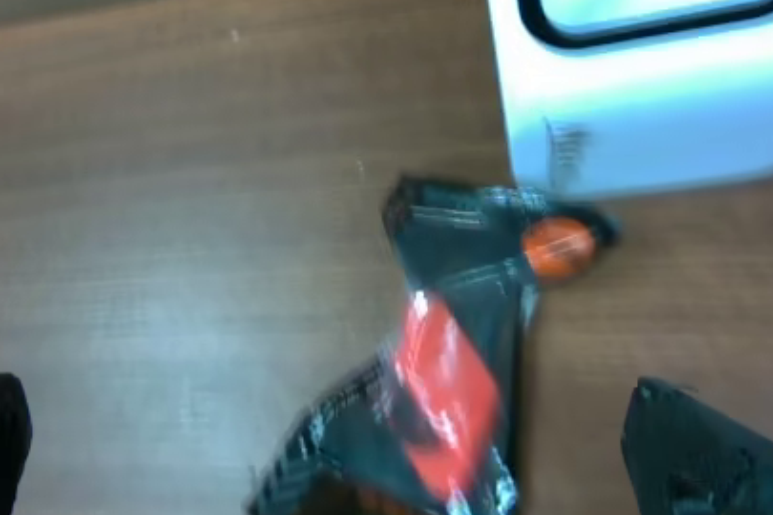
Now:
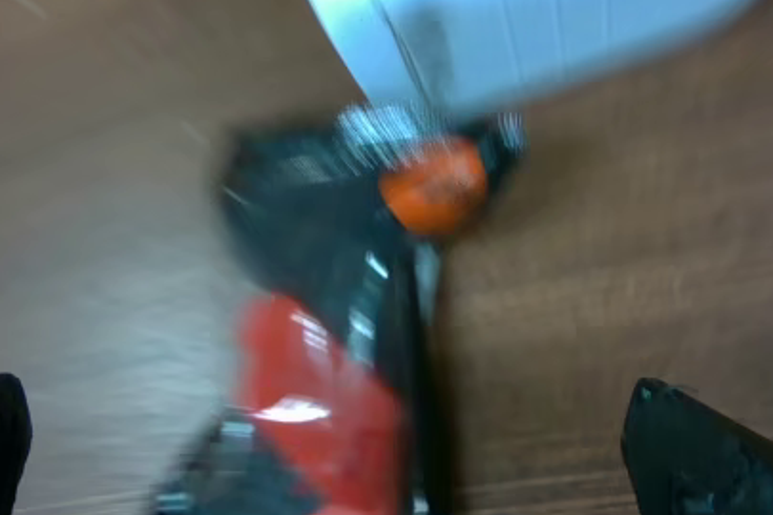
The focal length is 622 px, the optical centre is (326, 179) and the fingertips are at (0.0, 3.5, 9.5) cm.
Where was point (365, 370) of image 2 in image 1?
[481, 358]
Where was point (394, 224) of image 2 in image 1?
[524, 267]
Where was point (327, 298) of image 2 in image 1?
[465, 305]
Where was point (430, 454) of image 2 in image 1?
[509, 432]
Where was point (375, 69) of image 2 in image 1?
[529, 162]
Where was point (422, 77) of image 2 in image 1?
[554, 172]
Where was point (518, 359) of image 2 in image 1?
[580, 375]
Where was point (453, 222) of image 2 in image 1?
[565, 275]
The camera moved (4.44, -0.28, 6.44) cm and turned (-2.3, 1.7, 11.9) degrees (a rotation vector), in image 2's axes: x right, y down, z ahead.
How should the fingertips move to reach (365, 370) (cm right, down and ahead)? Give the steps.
Match in image 1: (481, 358)
Lens distortion: small
Without the rotation = (481, 358) rotated by (2.3, -1.7, -11.9) degrees = (491, 297)
Shift in x = 491 - 365 = 126 px
Pixels from centre = 491 - 326 = 165 px
Depth = (focal length * move right - pixels from centre * move ahead) / shift = (622 * 4.44 - 165 * 6.44) / 126 = (2761.68 - 1062.6) / 126 = 1699.08 / 126 = 13.5 cm
Right of the camera = (x - centre x) * depth / focal length = (365 - 326) * 13.5 / 622 = 0.8 cm
Down from the camera = (y - centre y) * depth / focal length = (370 - 179) * 13.5 / 622 = 4.1 cm
Offset = (right, down, depth) - fingertips = (0.8, 4.1, 13.5) - (0.0, 3.5, 9.5) = (0.8, 0.6, 4.0) cm
Between the fingers? no
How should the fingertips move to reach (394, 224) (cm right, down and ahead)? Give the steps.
Match in image 1: (524, 267)
Lens distortion: small
Without the rotation = (524, 267) rotated by (2.3, -1.7, -11.9) degrees = (514, 201)
Shift in x = 514 - 394 = 120 px
Pixels from centre = 514 - 326 = 188 px
Depth = (focal length * move right - pixels from centre * move ahead) / shift = (622 * 4.44 - 188 * 6.44) / 120 = (2761.68 - 1210.72) / 120 = 1550.96 / 120 = 12.9 cm
Right of the camera = (x - centre x) * depth / focal length = (394 - 326) * 12.9 / 622 = 1.4 cm
Down from the camera = (y - centre y) * depth / focal length = (224 - 179) * 12.9 / 622 = 0.9 cm
Offset = (right, down, depth) - fingertips = (1.4, 0.9, 12.9) - (0.0, 3.5, 9.5) = (1.4, -2.6, 3.4) cm
Between the fingers? no
